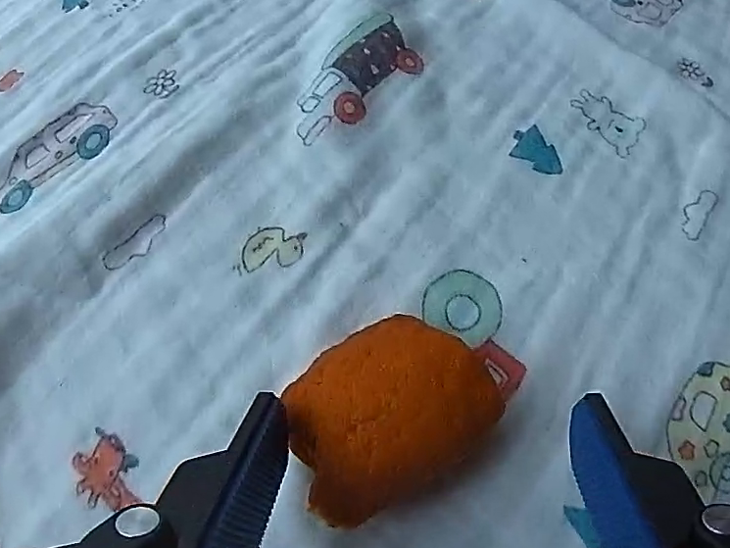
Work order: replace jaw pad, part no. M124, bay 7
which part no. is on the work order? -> Part no. M124
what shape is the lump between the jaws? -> It's an irregular, rounded lump with a small bit sticking out at the bottom.
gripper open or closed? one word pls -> Open
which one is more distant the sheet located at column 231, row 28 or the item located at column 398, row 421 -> the sheet
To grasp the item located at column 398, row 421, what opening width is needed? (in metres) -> 0.043 m
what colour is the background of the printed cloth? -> The cloth's background is white.
